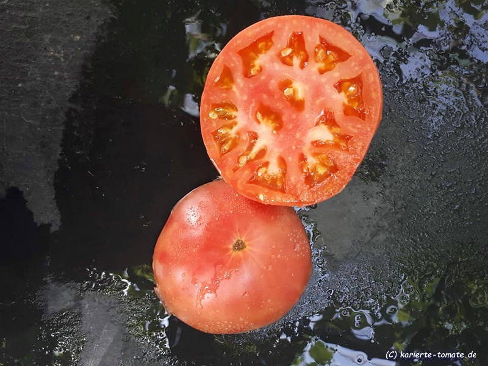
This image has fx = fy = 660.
Q1. is the camera less than 10 cm away from the sliced tomato half at (x=290, y=110)
(1) Yes (2) No
A1. 2

Q2. Depth of the seed cavity at (x=255, y=55) from the viewer?
(1) 57.3 cm (2) 29.4 cm
A2. 2

Q3. How far off is the spot at (x=426, y=278) from whoever took this picture?
(1) 8.3 cm (2) 17.3 cm (3) 36.1 cm
A3. 3

Q4. The sliced tomato half at (x=290, y=110) to the spot at (x=74, y=236), how far?
(1) 14.5 cm (2) 29.1 cm
A4. 1

Q5. The spot at (x=74, y=236) vs the spot at (x=219, y=157), which is nearer the lens?
(1) the spot at (x=74, y=236) (2) the spot at (x=219, y=157)
A5. 2

Q6. Depth to the spot at (x=65, y=3), please.
(1) 7.6 cm (2) 12.6 cm (3) 34.3 cm (4) 20.8 cm
A6. 3

Q7. Distance, the spot at (x=219, y=157) to the seed cavity at (x=255, y=55)?
(1) 7.2 cm (2) 4.9 cm
A7. 2

